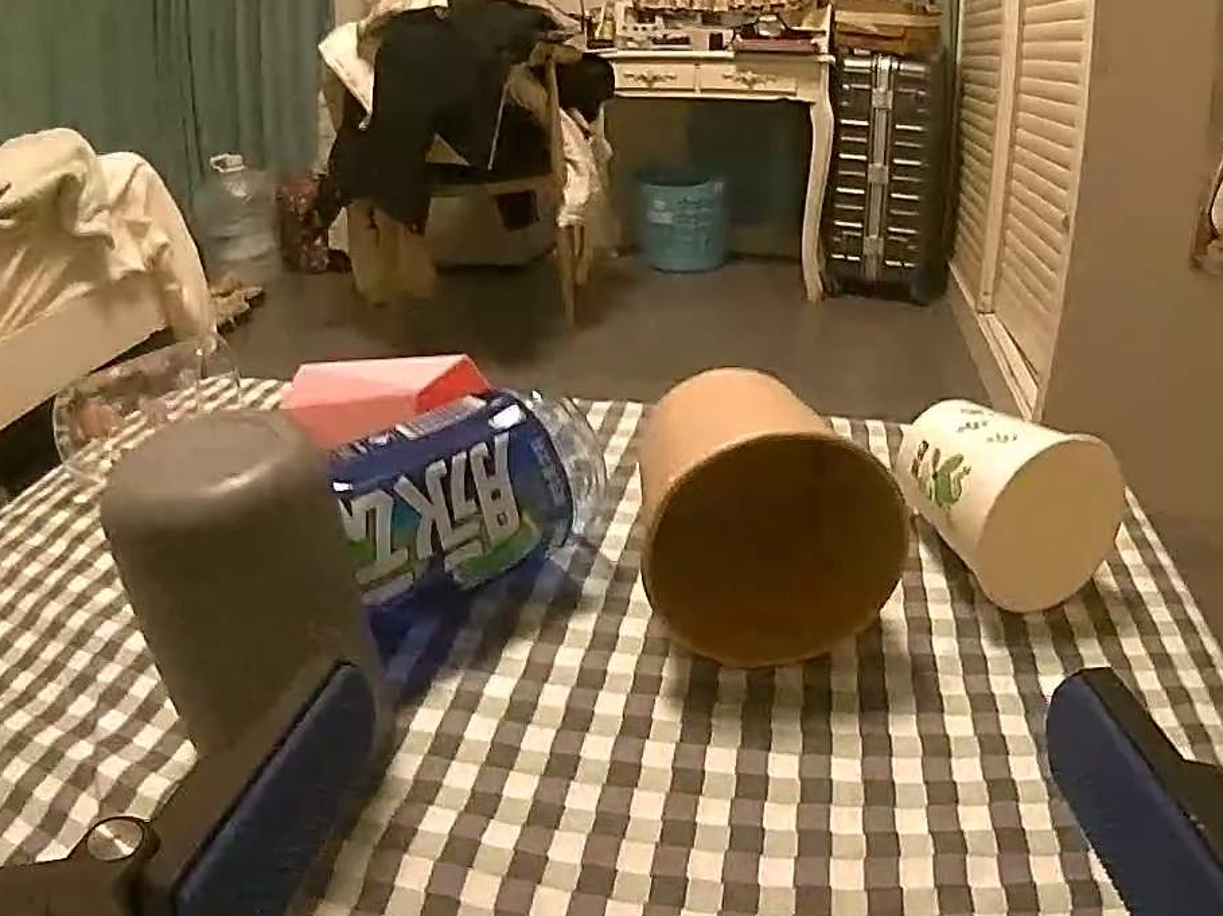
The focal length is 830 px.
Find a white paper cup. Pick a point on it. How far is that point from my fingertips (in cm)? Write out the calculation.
Where the fingertips would meet: pixel (722, 657), depth: about 12.9 cm
White paper cup: pixel (1024, 503), depth: about 28.0 cm
Ahead = object depth - fingertip depth = 28.0 - 12.9 = 15.1 cm
Right of the fingertips: about 10.9 cm
Down from the fingertips: about -1.0 cm
Straight-line distance = sqrt(ahead^2 + right^2 + down^2) = sqrt(15.1^2 + 10.9^2 + (-1.0)^2) = 18.6 cm
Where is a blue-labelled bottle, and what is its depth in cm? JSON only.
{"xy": [458, 517], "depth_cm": 26.9}
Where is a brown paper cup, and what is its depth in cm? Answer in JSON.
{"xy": [768, 536], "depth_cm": 32.5}
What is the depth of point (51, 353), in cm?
107.8
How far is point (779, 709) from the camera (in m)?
0.256
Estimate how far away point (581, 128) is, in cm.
190.2
